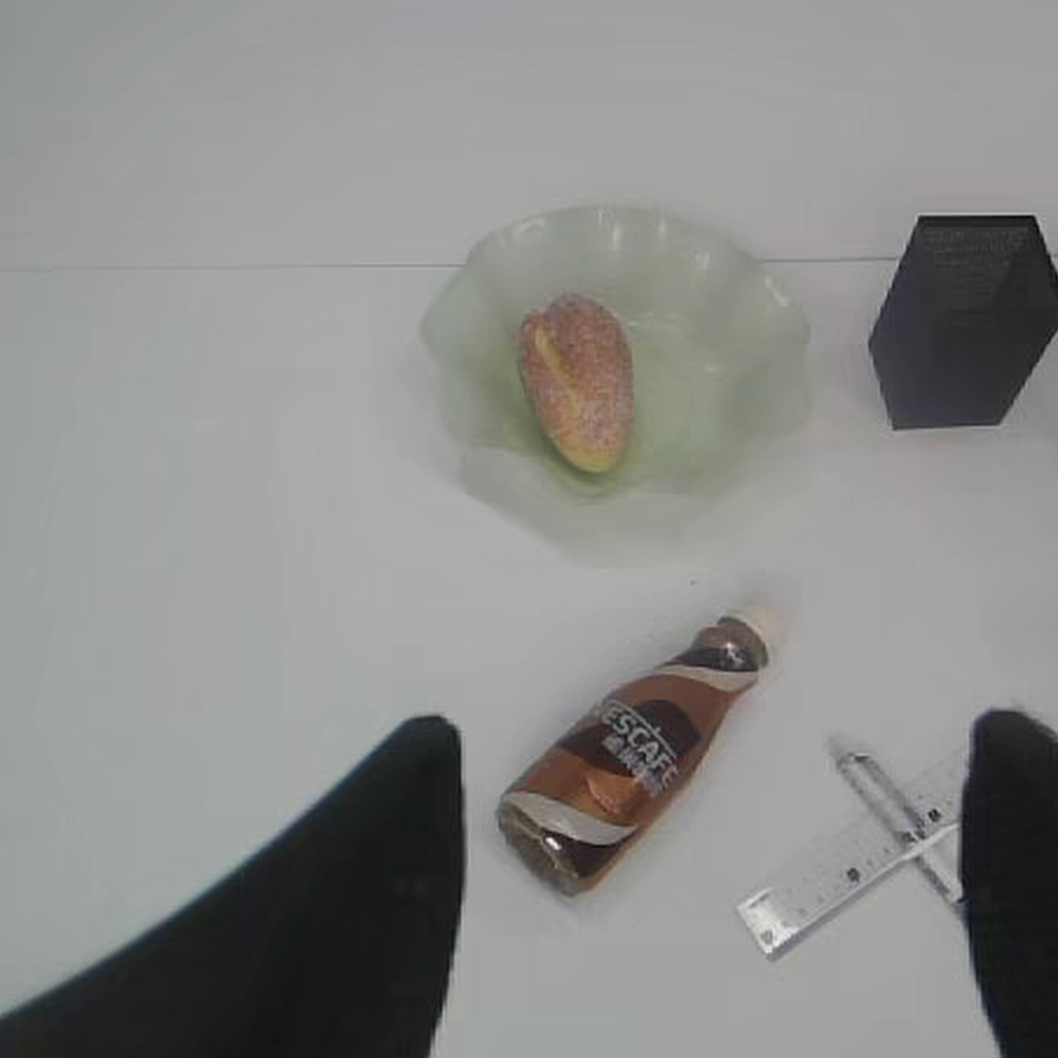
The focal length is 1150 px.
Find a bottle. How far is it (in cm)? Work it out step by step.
Location: (605, 782)
Opposite edges: (527, 861), (771, 618)
Span in pixels = √((771 - 527)² + (861 - 618)²) = 344 px
Physical span ≈ 16.4 cm
Depth = focal length · physical span / span in pixels = 1150 · 16.4 / 344 = 54.8 cm
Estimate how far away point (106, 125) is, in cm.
75.3
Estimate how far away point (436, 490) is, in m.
0.638
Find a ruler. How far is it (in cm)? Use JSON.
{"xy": [864, 853], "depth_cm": 55.7}
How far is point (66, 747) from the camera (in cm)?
53.9
